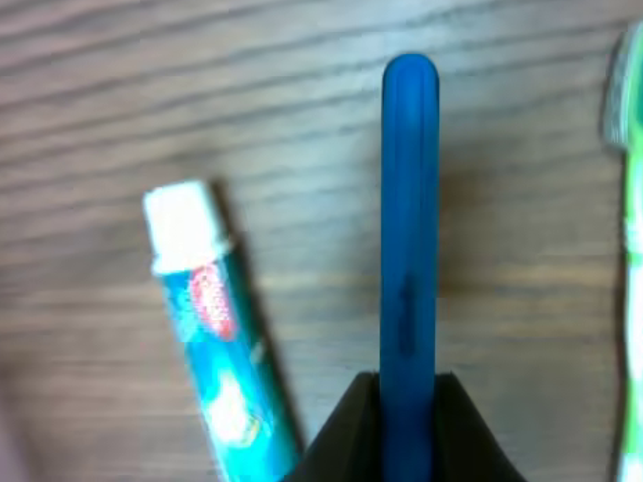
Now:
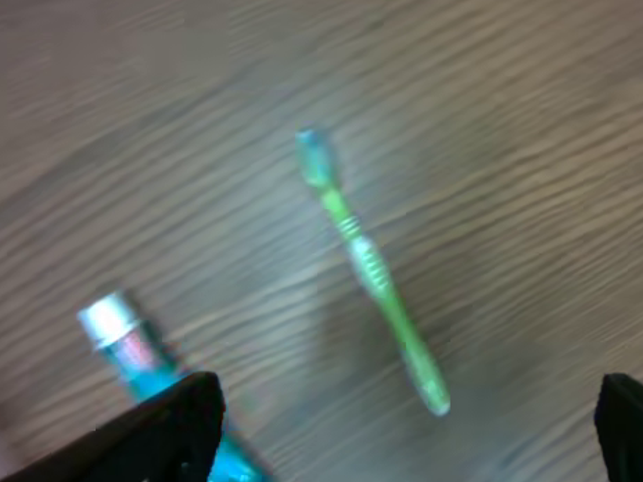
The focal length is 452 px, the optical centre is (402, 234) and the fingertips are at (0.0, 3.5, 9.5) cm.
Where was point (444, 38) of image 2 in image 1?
out of view
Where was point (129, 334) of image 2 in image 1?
[207, 266]
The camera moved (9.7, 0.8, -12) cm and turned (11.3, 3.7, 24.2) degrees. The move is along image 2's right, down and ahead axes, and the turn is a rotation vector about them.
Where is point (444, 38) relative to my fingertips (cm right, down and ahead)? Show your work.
Same point in image 1: out of view, so can't triangulate
Estimated depth ≈ 28.0 cm
Right of the camera ≈ 2.6 cm
Down from the camera ≈ -12.3 cm
Offset = (right, down, depth) − fingertips = (2.6, -12.3, 28.0) − (0.0, 3.5, 9.5) = (2.6, -15.8, 18.5) cm
Between the fingers? no
